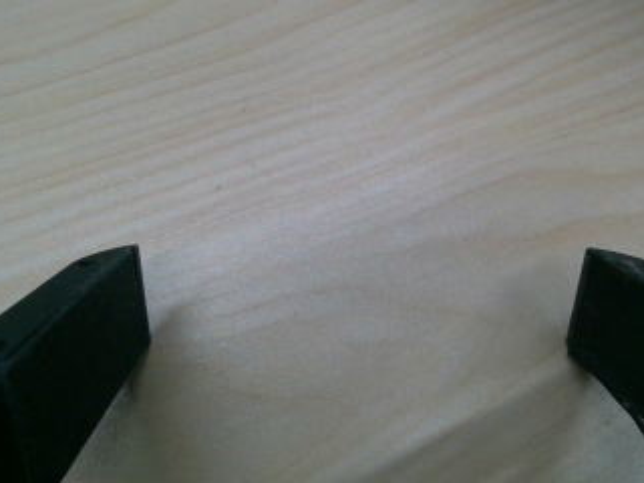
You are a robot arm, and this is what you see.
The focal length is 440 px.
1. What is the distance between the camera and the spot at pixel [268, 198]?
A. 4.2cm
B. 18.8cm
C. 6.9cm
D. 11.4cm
D
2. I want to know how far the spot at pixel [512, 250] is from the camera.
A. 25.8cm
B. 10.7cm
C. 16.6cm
B
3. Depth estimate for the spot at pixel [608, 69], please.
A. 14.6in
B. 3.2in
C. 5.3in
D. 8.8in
C
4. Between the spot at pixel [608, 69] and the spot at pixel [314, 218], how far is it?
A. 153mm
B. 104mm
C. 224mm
B
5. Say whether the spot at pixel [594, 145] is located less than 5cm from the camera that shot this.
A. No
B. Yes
A
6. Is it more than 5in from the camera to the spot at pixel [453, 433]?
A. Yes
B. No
B
